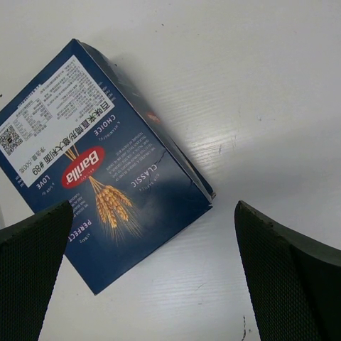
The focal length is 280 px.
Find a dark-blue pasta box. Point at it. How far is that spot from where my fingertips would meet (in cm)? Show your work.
Where the fingertips would meet: at (151, 204), depth ≈ 14.9 cm
Dark-blue pasta box: at (99, 178), depth ≈ 24.4 cm
Ahead = object depth − fingertip depth = 24.4 − 14.9 = 9.5 cm
Right of the fingertips ≈ -4.9 cm
Down from the fingertips ≈ -1.2 cm
Distance = √(ahead² + right² + down²) = √(9.5² + (-4.9)² + (-1.2)²) = 10.8 cm
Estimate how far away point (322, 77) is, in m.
0.27
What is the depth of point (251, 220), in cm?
11.8
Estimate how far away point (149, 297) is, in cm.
32.1
